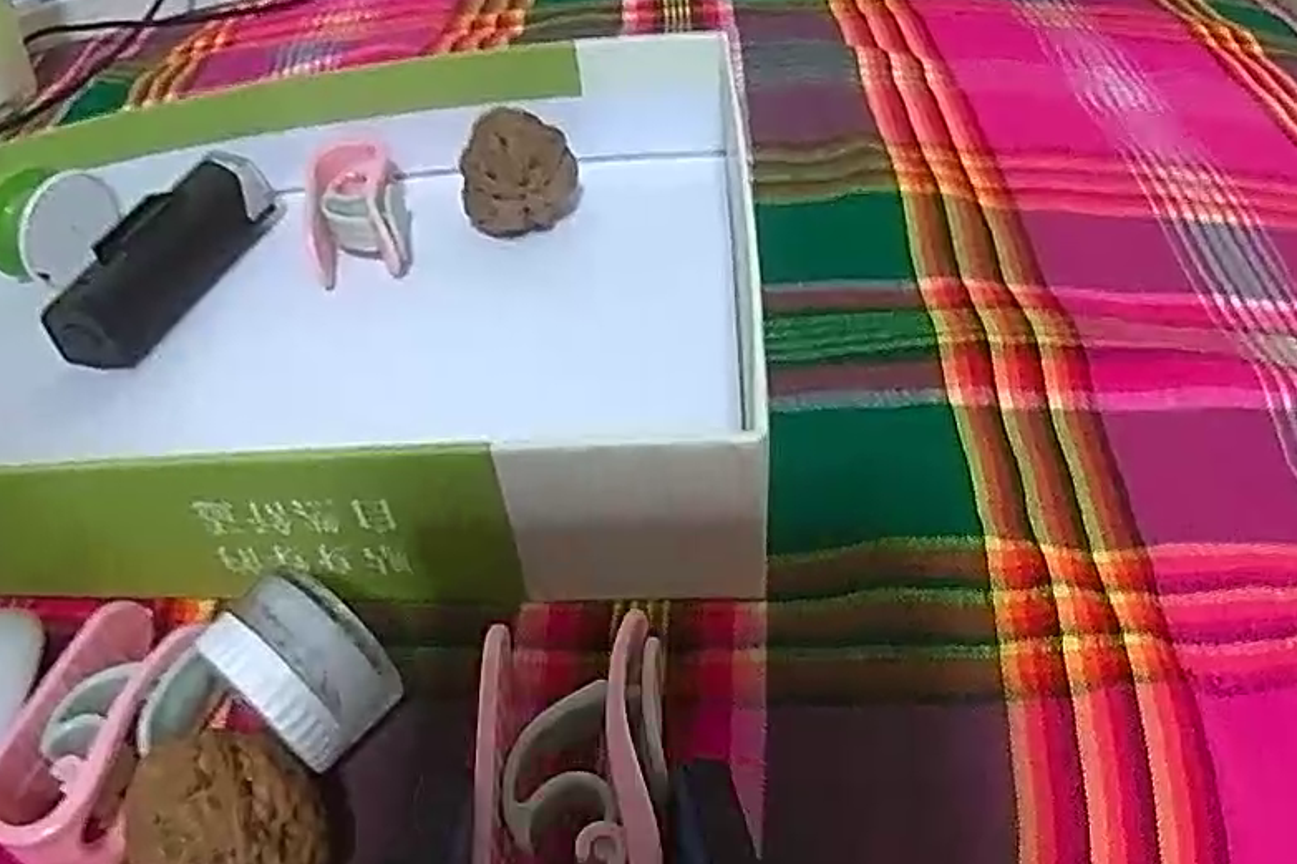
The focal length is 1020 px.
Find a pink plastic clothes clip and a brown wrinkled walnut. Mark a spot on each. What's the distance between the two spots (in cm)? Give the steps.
Pink plastic clothes clip: at (354, 188), depth: about 23.9 cm
Brown wrinkled walnut: at (519, 173), depth: about 21.8 cm
Offset across the image: about 4.2 cm
Depth offset = 23.9 - 21.8 = 2.1 cm
Distance = sqrt(offset across the image^2 + depth offset^2) = sqrt(4.2^2 + 2.1^2) = 4.7 cm
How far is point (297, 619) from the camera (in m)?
0.139
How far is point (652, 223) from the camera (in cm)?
23.1
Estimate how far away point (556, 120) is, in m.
0.245
